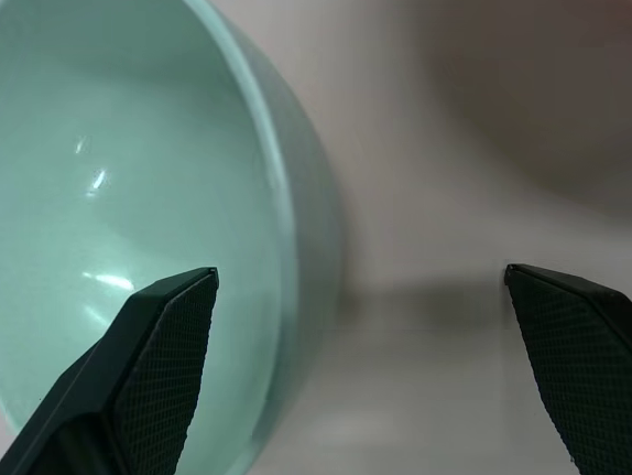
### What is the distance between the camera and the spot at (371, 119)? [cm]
11.1 centimetres.

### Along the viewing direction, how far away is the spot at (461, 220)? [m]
0.103 metres.

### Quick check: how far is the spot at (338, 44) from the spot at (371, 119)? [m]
0.022 metres.

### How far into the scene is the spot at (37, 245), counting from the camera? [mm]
147 millimetres.

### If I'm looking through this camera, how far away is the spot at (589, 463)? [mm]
72 millimetres.

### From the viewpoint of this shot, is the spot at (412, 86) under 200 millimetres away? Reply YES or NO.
YES.

